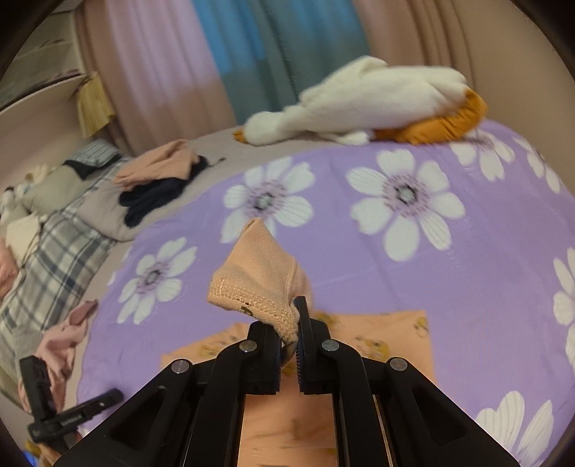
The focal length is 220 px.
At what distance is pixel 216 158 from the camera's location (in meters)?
0.749

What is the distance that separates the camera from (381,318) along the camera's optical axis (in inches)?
9.83

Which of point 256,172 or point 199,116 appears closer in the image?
point 256,172

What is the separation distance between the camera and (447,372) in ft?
0.560

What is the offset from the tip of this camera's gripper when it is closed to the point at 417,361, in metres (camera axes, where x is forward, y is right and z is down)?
(0.064, 0.145, 0.092)

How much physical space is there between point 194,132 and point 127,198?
79.6cm

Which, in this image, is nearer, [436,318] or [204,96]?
[436,318]

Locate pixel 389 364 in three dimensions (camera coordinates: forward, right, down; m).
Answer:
(0.064, 0.036, 0.041)

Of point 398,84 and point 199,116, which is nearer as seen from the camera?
point 398,84

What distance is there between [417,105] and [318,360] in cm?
55.3

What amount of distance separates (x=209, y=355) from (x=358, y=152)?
1.630ft

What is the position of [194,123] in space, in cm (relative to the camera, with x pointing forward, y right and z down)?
(112.1, -56.7, -75.6)

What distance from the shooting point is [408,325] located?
228 millimetres

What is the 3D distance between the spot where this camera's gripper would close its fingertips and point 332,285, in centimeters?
19.6

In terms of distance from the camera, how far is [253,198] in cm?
49.4

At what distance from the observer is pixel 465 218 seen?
30.1 cm

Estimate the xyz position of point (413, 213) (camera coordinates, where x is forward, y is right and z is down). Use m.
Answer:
(0.342, 0.222, -0.058)

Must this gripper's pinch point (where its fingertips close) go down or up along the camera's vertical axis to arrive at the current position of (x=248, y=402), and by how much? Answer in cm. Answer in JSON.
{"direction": "down", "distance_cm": 15.0}

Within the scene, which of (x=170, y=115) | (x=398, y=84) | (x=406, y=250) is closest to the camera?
(x=406, y=250)

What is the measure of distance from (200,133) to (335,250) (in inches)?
48.84

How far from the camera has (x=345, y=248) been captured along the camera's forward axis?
1.141ft

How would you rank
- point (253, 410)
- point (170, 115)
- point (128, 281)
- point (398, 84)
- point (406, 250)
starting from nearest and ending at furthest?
point (253, 410) → point (406, 250) → point (398, 84) → point (128, 281) → point (170, 115)

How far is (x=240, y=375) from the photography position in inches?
2.44

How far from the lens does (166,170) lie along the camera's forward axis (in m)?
0.567

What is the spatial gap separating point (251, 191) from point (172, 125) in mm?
1089

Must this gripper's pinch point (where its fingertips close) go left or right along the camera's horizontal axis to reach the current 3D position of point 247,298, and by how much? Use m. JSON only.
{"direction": "left", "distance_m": 0.018}

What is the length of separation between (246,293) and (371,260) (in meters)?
0.265
